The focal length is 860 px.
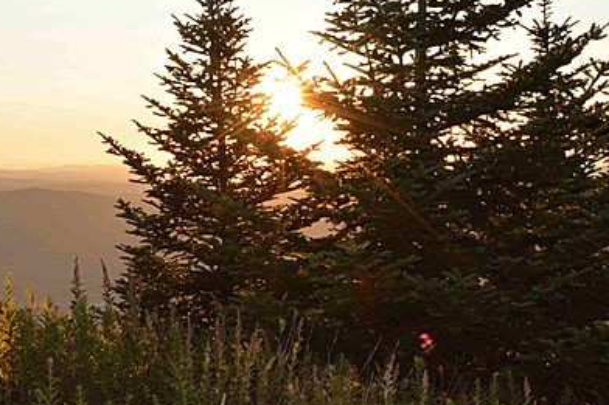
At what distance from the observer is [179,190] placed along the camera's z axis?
17.3 m

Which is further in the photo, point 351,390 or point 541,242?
point 541,242

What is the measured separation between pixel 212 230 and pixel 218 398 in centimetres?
983

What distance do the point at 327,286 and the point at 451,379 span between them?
2094mm

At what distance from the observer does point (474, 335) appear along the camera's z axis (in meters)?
10.2

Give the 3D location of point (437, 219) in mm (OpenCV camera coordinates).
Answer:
(1578, 204, 10132)

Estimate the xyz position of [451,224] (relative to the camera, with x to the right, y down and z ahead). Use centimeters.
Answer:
(176, 26, 1019)

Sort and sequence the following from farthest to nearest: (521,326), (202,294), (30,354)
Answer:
(202,294) > (521,326) > (30,354)

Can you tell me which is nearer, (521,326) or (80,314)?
(80,314)

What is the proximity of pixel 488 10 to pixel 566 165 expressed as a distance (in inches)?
87.9

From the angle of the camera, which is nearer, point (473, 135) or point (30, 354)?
point (30, 354)

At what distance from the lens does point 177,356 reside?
6.19 metres

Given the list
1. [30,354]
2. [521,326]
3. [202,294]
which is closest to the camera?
[30,354]

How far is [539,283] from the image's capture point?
1015 centimetres

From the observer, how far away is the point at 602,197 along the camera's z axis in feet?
34.4

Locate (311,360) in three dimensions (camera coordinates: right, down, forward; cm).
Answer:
(8, 173, 938)

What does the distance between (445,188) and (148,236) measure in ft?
28.7

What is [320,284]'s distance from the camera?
10985 mm

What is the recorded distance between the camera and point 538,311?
1008 centimetres

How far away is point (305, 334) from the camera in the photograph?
1032 centimetres

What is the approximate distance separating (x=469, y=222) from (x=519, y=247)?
2.27 feet

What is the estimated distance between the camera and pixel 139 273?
55.6 ft

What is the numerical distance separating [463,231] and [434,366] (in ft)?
5.36
